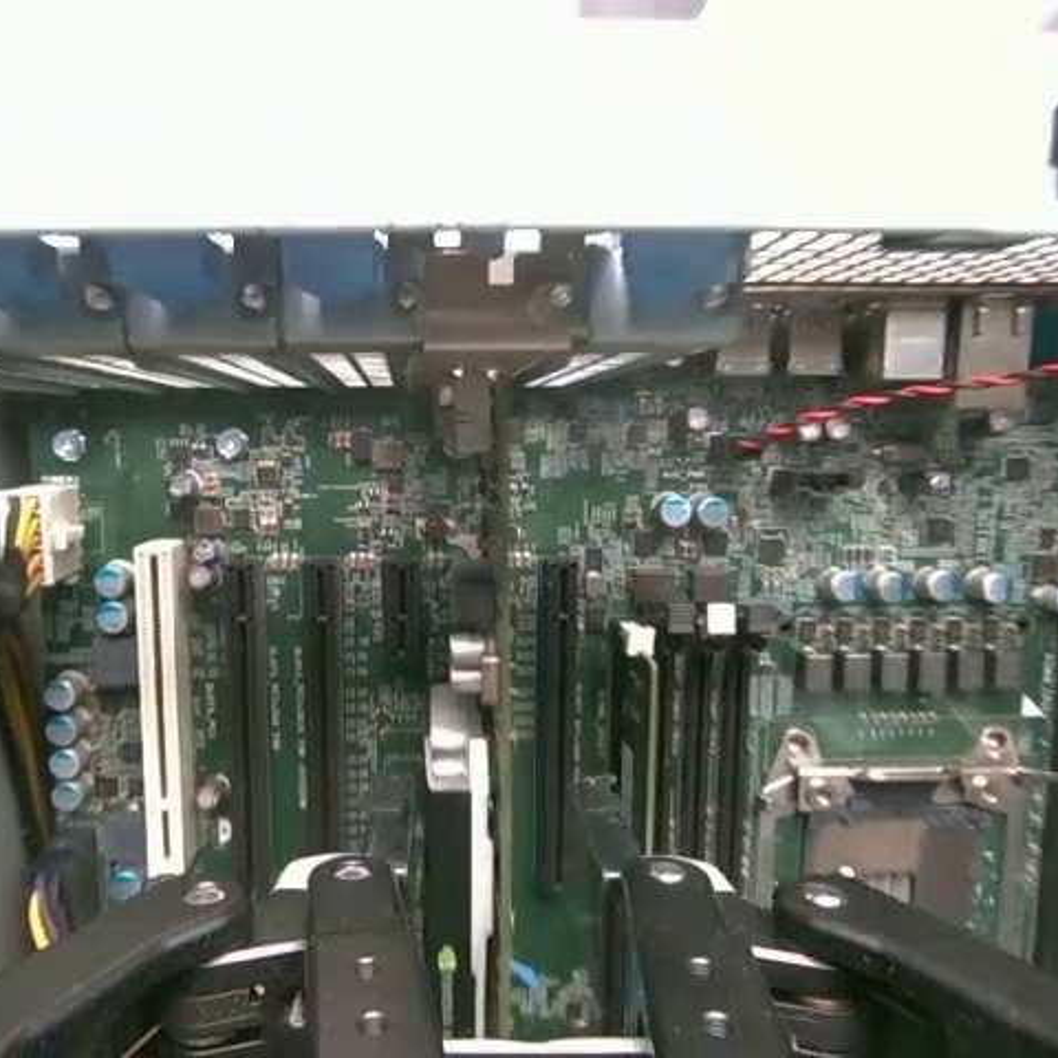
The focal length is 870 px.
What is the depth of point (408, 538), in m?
0.228
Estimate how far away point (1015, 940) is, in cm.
24.4
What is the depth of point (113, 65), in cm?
7.0
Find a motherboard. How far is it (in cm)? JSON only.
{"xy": [779, 644], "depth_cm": 23.4}
